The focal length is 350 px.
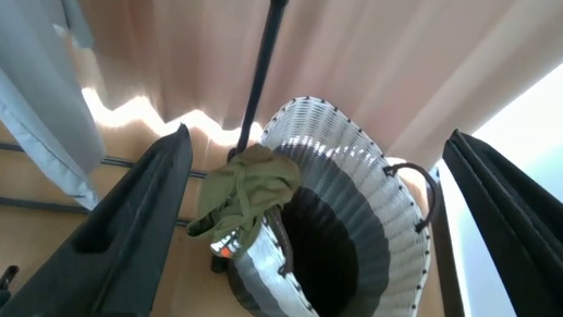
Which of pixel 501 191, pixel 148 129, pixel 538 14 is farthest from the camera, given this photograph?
pixel 148 129

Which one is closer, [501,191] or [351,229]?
[501,191]

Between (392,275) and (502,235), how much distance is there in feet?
2.281

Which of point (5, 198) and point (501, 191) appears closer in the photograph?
point (501, 191)

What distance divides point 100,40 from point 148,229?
0.852 metres

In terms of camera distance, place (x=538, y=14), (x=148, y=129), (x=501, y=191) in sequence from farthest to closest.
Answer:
(x=148, y=129)
(x=538, y=14)
(x=501, y=191)

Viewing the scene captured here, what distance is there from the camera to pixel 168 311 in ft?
2.892

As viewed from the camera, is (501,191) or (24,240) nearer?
(501,191)

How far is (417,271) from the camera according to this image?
25.85 inches

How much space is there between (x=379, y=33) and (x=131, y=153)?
0.740 m

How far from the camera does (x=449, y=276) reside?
1.071 metres

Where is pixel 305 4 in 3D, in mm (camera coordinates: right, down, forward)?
(51, -319, 732)

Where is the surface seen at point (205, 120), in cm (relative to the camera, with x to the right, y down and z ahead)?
(-22.8, -11.5, 108.3)

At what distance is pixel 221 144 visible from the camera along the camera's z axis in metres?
1.092

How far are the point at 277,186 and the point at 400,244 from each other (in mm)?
346

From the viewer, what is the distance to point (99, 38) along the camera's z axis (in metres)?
0.811

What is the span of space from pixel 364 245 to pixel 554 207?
826mm

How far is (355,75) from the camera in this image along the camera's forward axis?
0.917 metres

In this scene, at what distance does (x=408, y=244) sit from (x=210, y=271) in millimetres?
518

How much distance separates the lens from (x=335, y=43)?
0.824 m

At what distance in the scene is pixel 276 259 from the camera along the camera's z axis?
584 millimetres

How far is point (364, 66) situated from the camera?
89.0 cm

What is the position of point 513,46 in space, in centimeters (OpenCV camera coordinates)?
(54.5, -26.3, 80.1)
